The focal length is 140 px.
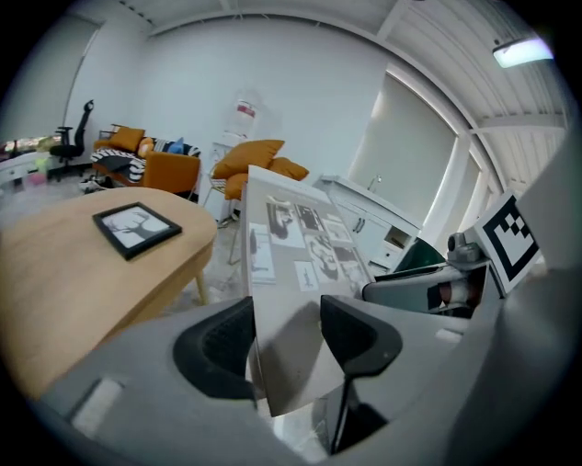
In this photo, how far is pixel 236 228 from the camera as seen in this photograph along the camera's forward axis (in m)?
1.357

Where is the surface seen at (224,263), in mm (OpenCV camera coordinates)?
(-452, 209, 888)

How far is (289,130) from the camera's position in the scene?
1361 millimetres

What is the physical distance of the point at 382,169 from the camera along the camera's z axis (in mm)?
1415

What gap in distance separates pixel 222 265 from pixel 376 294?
93.7 cm

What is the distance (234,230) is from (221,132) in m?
1.069

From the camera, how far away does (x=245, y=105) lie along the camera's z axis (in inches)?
42.59

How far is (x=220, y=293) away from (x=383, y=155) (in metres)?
2.056

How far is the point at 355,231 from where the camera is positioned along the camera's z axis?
1078 millimetres

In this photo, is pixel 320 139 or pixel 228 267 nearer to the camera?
pixel 228 267

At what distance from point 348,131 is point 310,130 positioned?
44.7 cm

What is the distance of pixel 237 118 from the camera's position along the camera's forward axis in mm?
1145

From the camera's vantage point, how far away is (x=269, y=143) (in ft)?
3.078

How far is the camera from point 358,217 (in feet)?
3.426

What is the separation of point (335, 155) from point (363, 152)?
341 mm

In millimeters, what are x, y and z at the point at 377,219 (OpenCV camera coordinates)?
(729, -115, 1065)

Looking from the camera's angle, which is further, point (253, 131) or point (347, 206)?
point (253, 131)

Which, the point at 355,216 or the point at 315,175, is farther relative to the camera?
the point at 315,175

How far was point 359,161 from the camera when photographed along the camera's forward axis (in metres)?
1.415

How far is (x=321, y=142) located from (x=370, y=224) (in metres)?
1.063

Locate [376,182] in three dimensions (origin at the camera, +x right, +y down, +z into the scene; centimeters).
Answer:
(103.7, -61.1, 148.1)
